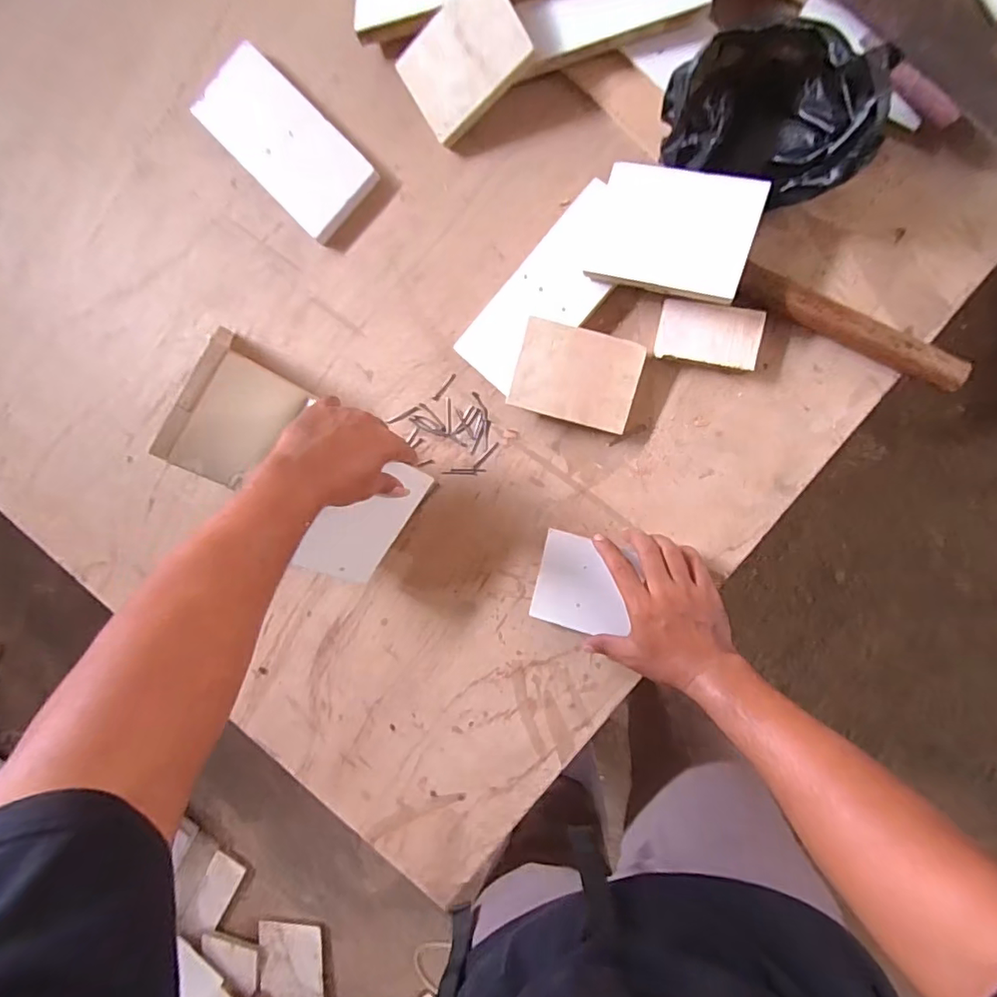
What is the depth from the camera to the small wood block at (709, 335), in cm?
54.5
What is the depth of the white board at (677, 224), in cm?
52.2
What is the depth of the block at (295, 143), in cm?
60.7
